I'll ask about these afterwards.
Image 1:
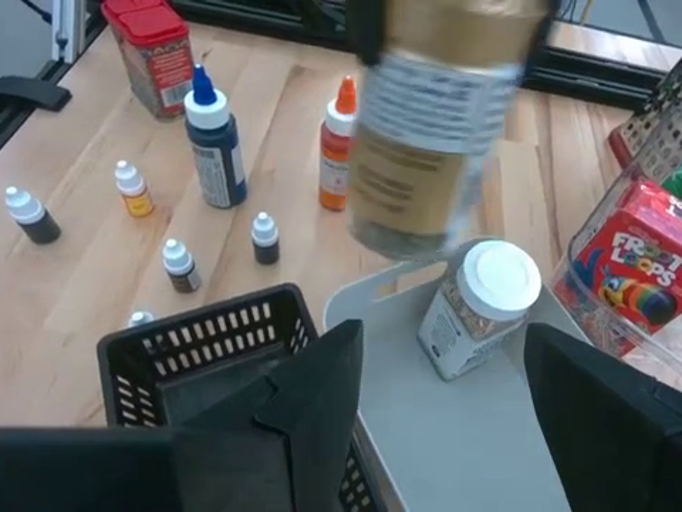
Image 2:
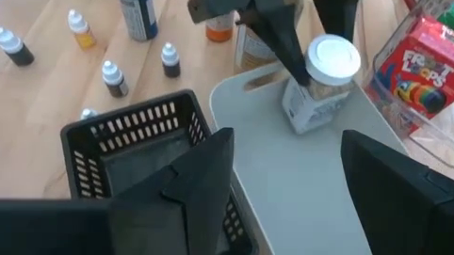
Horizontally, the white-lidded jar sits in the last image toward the right.
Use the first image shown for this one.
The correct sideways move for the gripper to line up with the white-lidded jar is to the right.
